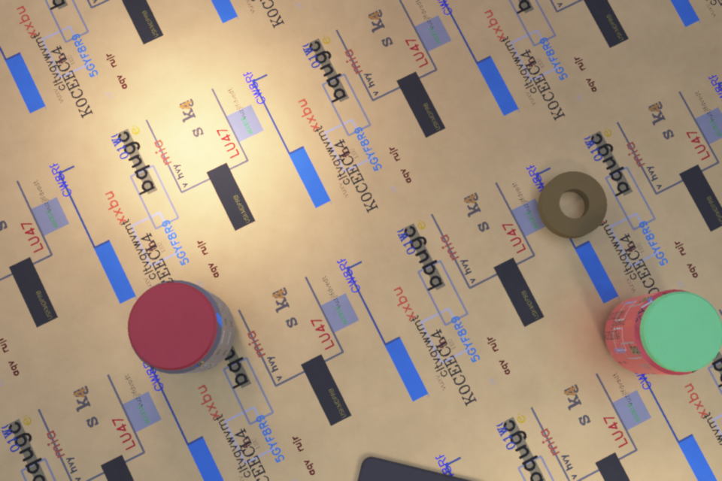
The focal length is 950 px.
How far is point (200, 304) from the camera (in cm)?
85.7
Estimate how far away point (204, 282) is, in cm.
100.4
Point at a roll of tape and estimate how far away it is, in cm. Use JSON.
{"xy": [589, 197], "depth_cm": 100.8}
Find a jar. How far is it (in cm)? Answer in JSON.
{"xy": [664, 333], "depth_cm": 88.5}
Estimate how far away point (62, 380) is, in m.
0.986
